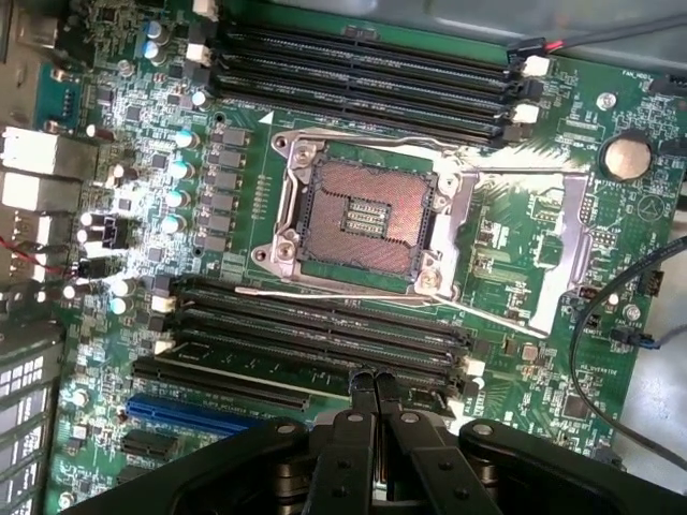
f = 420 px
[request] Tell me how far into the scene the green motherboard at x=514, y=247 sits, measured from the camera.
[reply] The green motherboard at x=514, y=247 sits about 202 millimetres away.
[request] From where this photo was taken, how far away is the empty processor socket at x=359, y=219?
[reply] About 204 millimetres.
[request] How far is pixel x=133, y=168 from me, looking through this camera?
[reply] Roughly 207 millimetres.
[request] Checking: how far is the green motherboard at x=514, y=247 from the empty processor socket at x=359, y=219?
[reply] Roughly 76 millimetres in a straight line.
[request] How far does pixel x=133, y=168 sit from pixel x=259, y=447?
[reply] Best guess: 167 millimetres.
